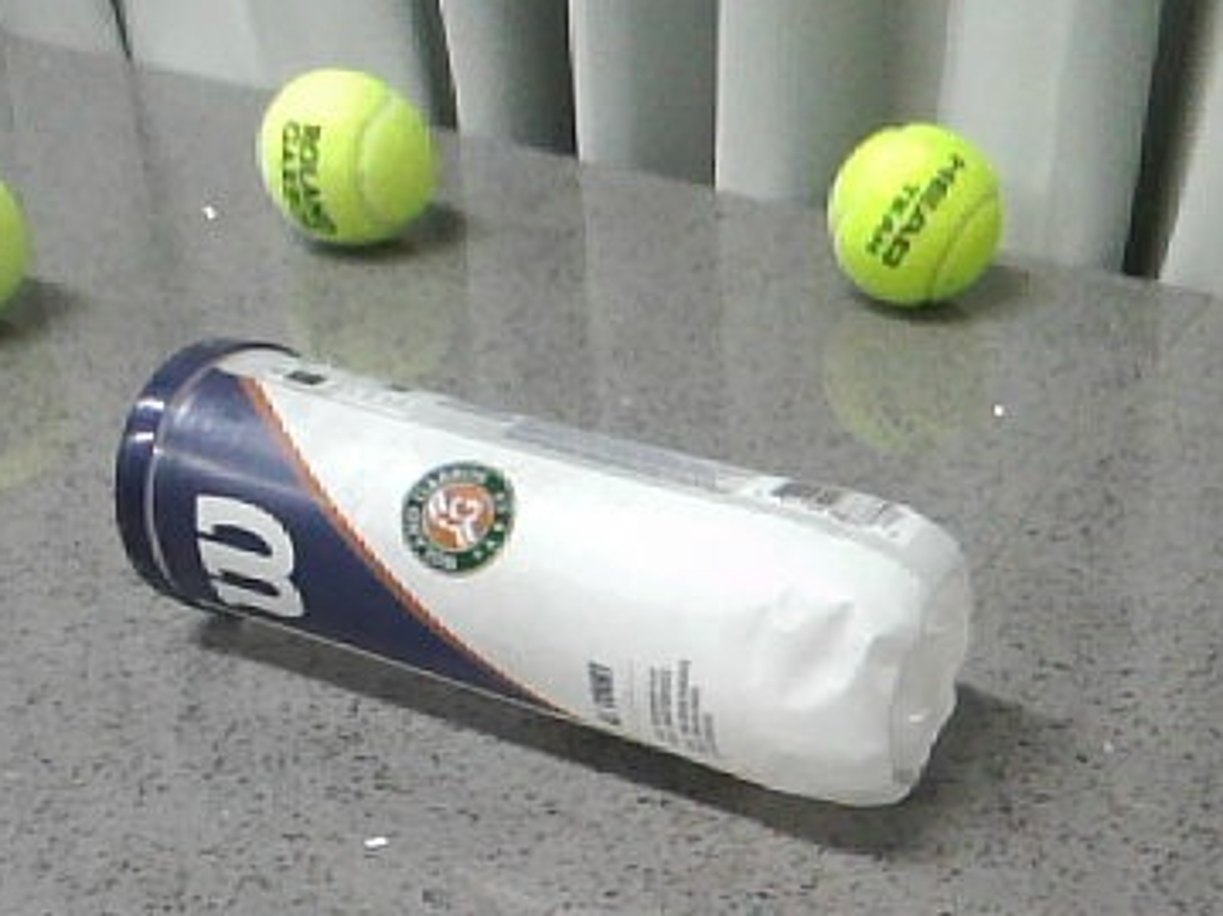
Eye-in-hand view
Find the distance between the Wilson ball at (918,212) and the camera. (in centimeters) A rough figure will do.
About 62 cm.
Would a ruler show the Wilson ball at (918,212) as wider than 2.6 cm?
Yep.
